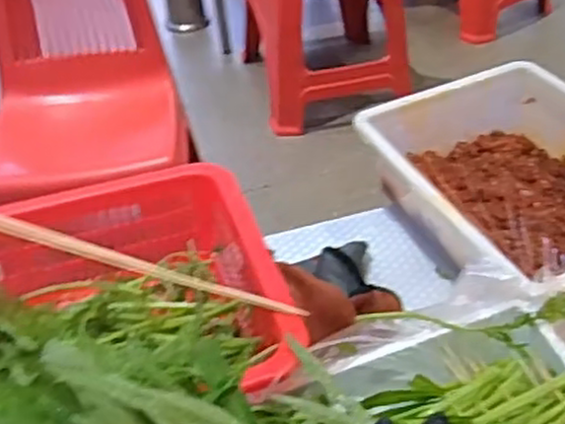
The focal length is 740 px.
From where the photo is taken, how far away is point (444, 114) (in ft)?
2.771

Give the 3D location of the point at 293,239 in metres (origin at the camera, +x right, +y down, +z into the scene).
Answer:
(0.012, 0.030, 0.811)

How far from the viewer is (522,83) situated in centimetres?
89.9

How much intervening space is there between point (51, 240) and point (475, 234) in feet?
1.197

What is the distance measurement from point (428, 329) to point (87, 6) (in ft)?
4.054

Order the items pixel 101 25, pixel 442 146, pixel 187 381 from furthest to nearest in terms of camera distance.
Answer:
pixel 101 25 > pixel 442 146 > pixel 187 381

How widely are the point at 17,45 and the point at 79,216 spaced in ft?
3.227

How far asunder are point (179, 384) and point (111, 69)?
48.67 inches

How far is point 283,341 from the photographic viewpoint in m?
0.554

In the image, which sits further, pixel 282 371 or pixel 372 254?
pixel 372 254

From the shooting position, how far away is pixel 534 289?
586 mm

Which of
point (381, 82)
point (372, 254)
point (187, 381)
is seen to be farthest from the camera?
point (381, 82)

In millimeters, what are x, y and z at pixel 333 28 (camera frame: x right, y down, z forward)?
(200, -717, 2877)

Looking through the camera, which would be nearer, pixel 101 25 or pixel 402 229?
pixel 402 229

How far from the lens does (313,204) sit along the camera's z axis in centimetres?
166.0

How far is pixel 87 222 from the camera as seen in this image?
72.2cm

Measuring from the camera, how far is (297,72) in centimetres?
205.9

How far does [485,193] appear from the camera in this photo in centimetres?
78.1

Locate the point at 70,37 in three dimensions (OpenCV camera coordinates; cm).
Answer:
(-43.8, -36.2, 159.2)

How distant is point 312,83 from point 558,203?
1389 mm

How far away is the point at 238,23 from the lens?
252.5 cm

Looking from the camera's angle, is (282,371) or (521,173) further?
(521,173)

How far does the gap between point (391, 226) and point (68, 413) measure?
0.469 meters
